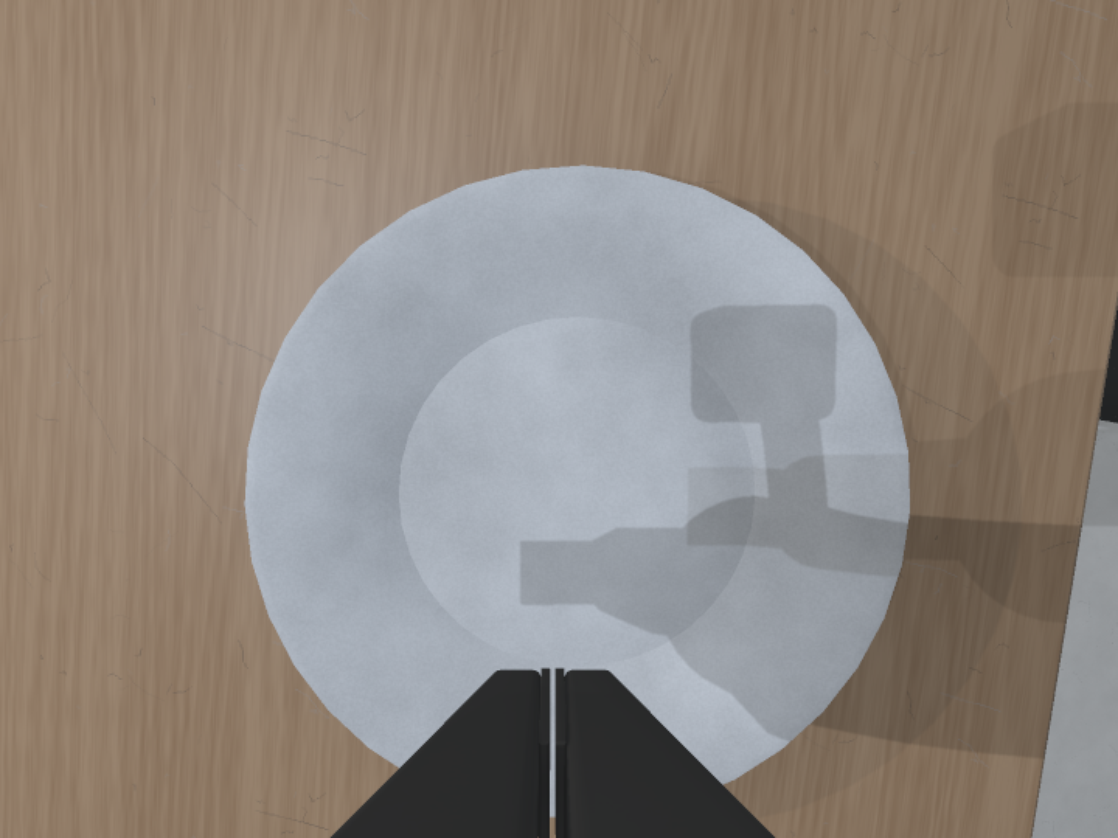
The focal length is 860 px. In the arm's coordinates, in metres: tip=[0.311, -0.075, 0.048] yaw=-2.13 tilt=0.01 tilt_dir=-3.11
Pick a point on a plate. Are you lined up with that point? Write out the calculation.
Plate: at (579, 466)
Spot straight below the gripper: (550, 511)
Offset right in the image ≈ 0.009 m
Offset up in the image ≈ 0.014 m
Image right, in the arm's axes = (cos(yaw), sin(yaw)) = (cos(-2.13), sin(-2.13)) = (-0.531, -0.848)
Image up, in the arm's axes = (-sin(yaw), cos(yaw)) = (0.848, -0.531)
Move = offset right · image right + offset up · image up = 0.009 · (-0.531, -0.848) + 0.014 · (0.848, -0.531) = (0.007, -0.015) m
Target = tip + move = (0.311, -0.075) + (0.007, -0.015) = (0.318, -0.090) m
Distance to move = √(0.007² + (-0.015)²) = 0.017 m
Lined up (within 0.02 m)? 0.017 < 0.02, so yes
